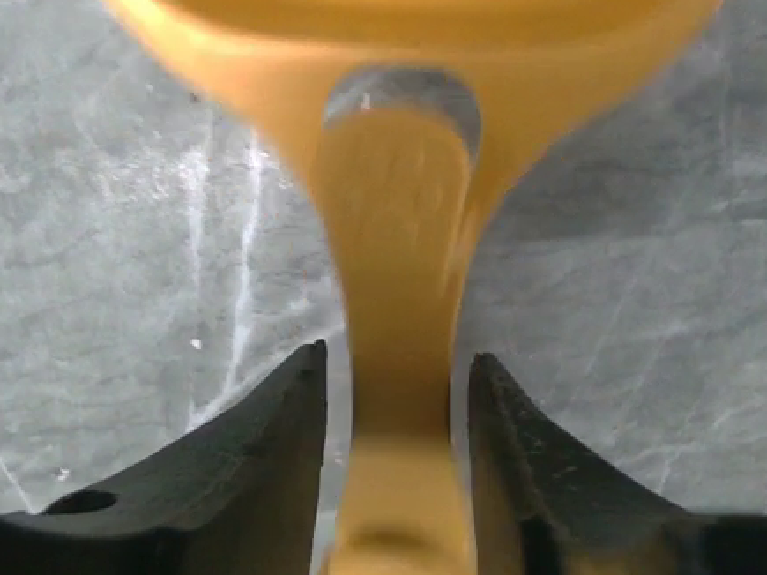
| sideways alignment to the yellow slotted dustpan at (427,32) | 0.5 centimeters right |
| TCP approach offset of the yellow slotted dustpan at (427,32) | 3.4 centimeters |
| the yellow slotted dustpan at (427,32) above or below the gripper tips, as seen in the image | above |
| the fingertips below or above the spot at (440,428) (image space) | above |
